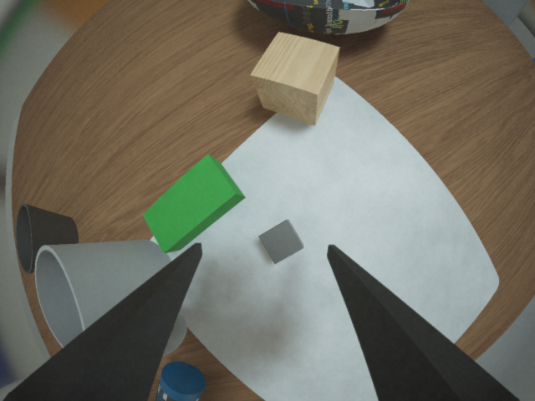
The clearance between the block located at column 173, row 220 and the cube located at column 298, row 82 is 6.1 centimetres.
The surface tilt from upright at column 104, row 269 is 0 degrees.
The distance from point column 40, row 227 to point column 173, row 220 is 18.6 centimetres.
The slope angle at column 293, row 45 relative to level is 0 degrees.
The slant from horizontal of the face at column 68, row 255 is 90 degrees.
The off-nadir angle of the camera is 11 degrees.
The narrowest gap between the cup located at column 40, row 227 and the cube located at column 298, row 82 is 27.1 centimetres.
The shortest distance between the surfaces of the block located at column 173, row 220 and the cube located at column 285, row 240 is 3.2 centimetres.
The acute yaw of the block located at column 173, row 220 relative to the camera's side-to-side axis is 37 degrees.
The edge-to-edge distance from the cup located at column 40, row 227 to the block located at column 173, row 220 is 15.2 centimetres.
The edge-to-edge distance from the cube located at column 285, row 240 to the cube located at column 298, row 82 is 8.0 centimetres.
